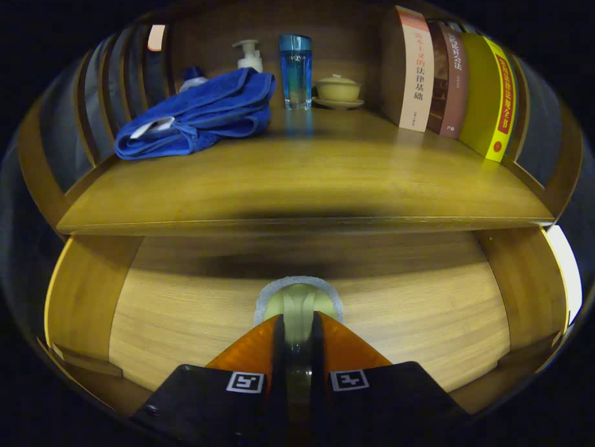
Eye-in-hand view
Pixel column 251, row 363 from pixel column 130, row 287, distance?
A. 234mm
B. 119mm
C. 166mm
D. 328mm
Answer: A.
Range to the open wooden drawer near column 186, row 315?
A. 39mm
B. 177mm
C. 83mm
Answer: B.
From the camera's point of view, is pixel column 438, row 274 or pixel column 281, row 105 farther away?
A. pixel column 281, row 105
B. pixel column 438, row 274
Answer: A.
What distance separates pixel column 259, row 229 from the camera?
A. 107mm
B. 170mm
C. 68mm
Answer: A.
What's the camera depth reading for pixel column 130, row 287?
A. 200mm
B. 318mm
C. 126mm
D. 79mm
Answer: A.
For this image, determine the depth of pixel column 269, row 209.
A. 224mm
B. 455mm
C. 54mm
D. 110mm
Answer: D.
Give me the depth of pixel column 153, row 251.
A. 237mm
B. 429mm
Answer: A.
